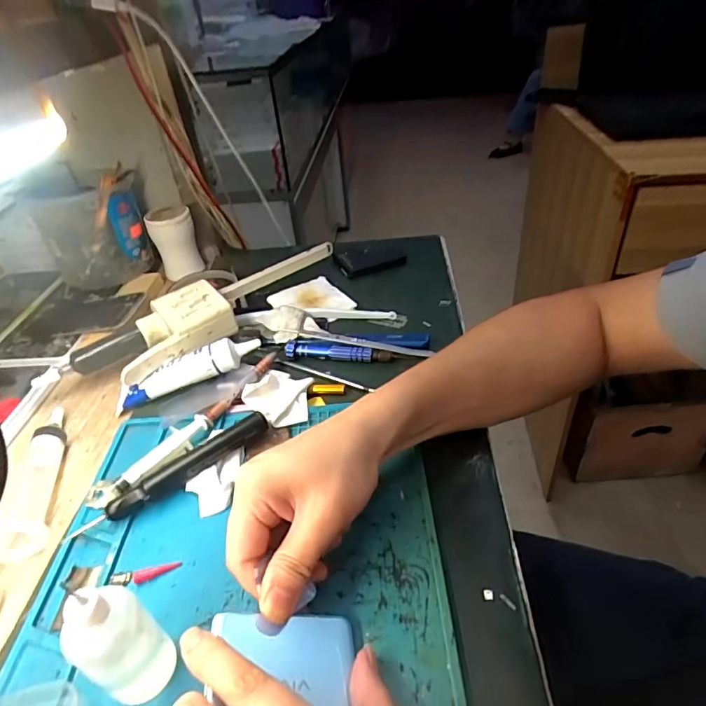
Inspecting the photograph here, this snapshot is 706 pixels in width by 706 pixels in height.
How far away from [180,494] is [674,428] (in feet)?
3.685

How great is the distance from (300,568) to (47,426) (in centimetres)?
26.9

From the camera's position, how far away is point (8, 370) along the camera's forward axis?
47.6 cm

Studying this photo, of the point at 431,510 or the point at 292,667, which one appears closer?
the point at 292,667

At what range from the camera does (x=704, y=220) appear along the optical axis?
2.294 feet

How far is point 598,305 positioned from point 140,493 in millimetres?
365

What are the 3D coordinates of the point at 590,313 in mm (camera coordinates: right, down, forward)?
(183, -31, 368)

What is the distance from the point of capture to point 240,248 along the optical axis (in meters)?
0.661

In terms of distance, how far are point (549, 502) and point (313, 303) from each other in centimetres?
90.6

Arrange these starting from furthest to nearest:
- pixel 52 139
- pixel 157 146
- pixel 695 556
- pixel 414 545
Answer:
pixel 695 556 → pixel 157 146 → pixel 52 139 → pixel 414 545

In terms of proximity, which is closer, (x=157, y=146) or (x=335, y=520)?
(x=335, y=520)

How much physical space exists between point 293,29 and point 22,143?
165.1 cm

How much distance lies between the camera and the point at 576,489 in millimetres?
1181

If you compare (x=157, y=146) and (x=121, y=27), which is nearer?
(x=121, y=27)

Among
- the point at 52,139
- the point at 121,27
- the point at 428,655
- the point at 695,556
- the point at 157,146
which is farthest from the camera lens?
the point at 695,556

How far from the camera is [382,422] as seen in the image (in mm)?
290

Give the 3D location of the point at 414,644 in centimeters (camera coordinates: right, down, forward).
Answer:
(3.3, 15.7, 25.6)

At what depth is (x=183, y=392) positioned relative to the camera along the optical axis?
431 mm

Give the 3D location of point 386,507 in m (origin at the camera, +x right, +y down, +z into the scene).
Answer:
(0.022, 0.104, 0.322)

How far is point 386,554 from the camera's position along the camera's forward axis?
29.6cm

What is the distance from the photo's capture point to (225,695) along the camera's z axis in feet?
0.659

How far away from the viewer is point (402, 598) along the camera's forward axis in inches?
10.85

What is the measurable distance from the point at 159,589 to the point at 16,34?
1.193ft
